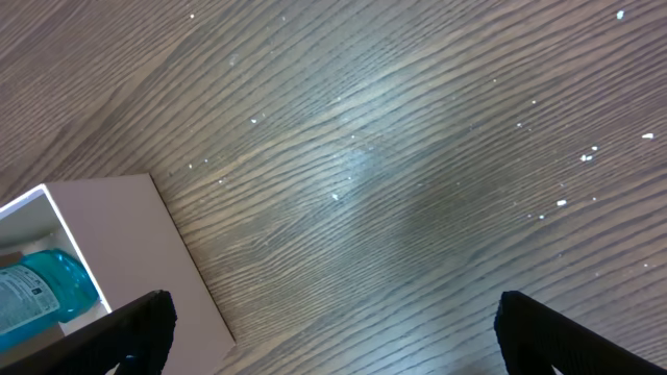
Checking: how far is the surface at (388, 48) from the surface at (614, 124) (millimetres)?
Roughly 180 millimetres
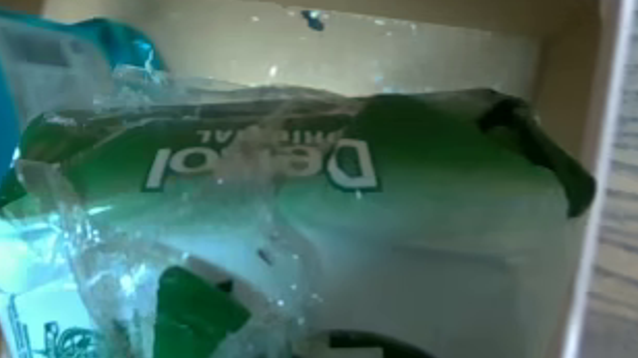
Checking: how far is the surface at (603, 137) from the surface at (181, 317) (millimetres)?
Roughly 101 millimetres
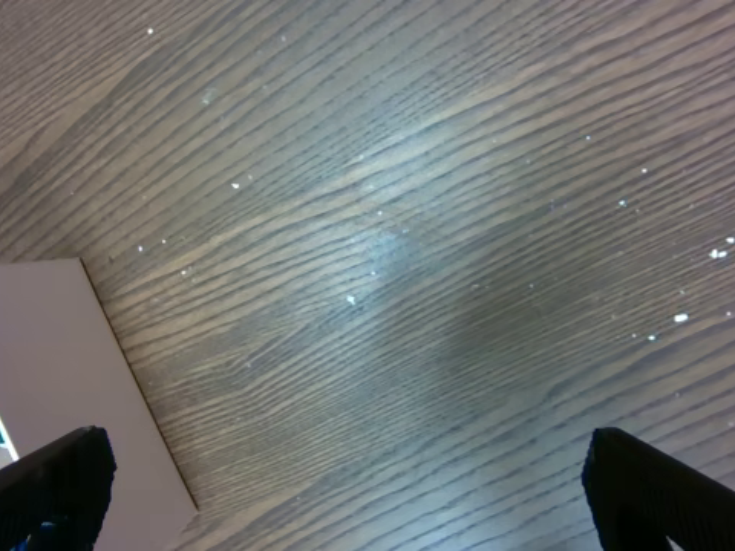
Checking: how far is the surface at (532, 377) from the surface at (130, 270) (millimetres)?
Roughly 256 millimetres
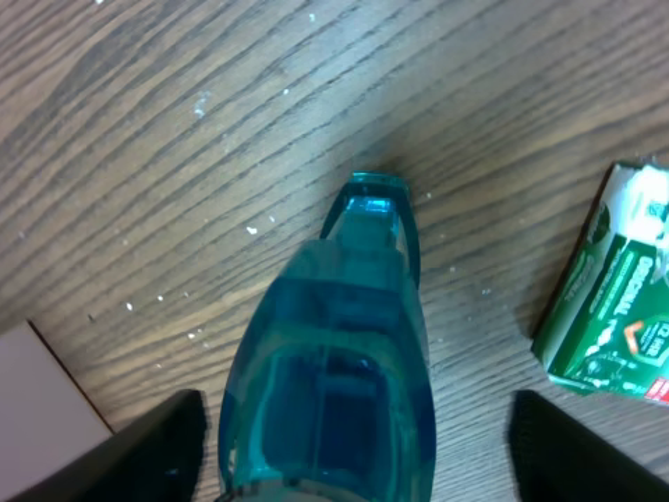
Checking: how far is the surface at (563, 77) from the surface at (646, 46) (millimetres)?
Roughly 30 millimetres
